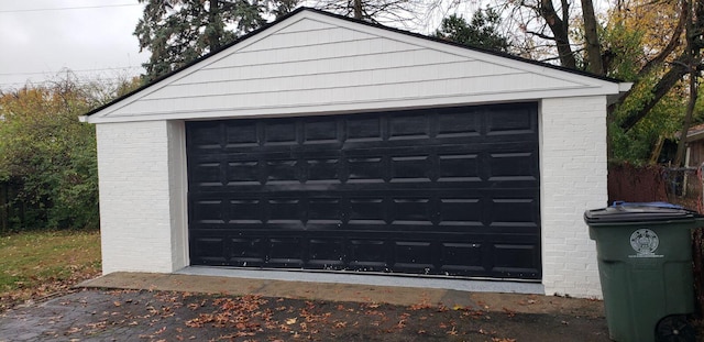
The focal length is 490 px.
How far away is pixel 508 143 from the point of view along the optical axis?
18.9 feet

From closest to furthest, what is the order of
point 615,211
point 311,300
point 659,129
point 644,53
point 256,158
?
point 615,211, point 311,300, point 256,158, point 644,53, point 659,129

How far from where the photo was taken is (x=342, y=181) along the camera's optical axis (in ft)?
21.2

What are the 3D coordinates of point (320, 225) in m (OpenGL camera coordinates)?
(-0.42, -0.73, -6.56)

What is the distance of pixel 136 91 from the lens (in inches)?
273

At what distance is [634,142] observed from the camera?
52.9ft

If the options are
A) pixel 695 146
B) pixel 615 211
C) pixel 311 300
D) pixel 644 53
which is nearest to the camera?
pixel 615 211

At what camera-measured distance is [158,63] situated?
1650cm

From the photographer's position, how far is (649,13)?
481 inches

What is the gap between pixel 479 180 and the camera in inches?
232

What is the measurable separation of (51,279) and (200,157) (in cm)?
295

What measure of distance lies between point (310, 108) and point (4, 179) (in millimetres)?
10592

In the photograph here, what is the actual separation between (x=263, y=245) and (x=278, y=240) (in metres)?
0.25

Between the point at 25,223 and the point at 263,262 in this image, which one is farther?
the point at 25,223

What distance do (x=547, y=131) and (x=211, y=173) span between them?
4.47 m

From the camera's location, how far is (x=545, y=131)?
18.0 feet

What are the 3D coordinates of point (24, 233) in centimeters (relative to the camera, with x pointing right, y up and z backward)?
(-845, -162, -1272)

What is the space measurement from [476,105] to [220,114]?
3.38 m

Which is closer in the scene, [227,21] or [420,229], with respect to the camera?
[420,229]

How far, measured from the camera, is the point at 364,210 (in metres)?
6.38

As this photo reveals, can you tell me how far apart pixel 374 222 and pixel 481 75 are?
2238mm

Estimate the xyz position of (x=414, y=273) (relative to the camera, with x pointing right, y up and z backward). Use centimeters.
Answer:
(79, -130, -624)

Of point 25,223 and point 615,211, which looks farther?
point 25,223
